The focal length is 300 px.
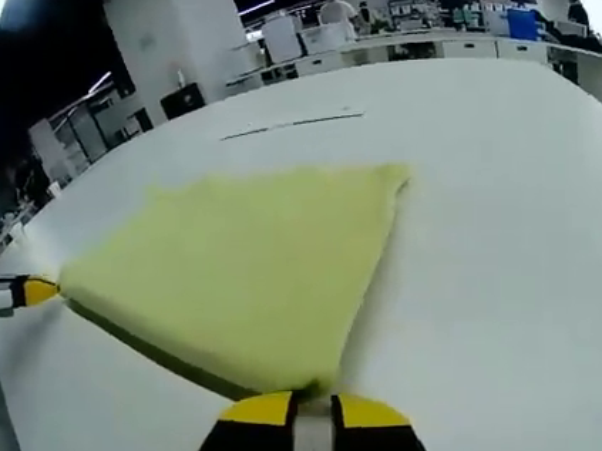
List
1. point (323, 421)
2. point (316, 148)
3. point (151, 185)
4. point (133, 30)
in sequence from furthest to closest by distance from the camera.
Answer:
point (133, 30) → point (151, 185) → point (316, 148) → point (323, 421)

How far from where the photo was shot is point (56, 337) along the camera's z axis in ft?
0.728

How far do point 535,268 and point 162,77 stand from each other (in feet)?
10.668

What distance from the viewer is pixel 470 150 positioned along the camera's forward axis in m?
0.263

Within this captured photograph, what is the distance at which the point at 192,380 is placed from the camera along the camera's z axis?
15.4 centimetres

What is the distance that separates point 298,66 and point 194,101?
101.4cm

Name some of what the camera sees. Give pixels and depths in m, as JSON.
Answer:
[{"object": "yellow garment", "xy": [244, 271], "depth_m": 0.206}]

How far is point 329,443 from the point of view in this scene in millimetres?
101

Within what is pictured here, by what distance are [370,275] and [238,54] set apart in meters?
2.758

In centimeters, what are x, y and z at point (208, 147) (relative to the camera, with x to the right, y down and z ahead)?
(-18.3, -15.8, 56.4)

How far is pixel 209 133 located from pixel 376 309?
2.155ft

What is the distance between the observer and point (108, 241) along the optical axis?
0.340 meters

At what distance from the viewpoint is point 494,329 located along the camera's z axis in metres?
0.118

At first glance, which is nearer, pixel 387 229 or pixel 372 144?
pixel 387 229

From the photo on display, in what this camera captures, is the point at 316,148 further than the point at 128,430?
Yes

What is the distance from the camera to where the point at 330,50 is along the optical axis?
6.842 feet

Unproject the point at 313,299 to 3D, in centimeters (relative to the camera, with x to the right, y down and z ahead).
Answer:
(0.7, 4.1, 16.2)

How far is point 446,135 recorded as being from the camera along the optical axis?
30.3 cm
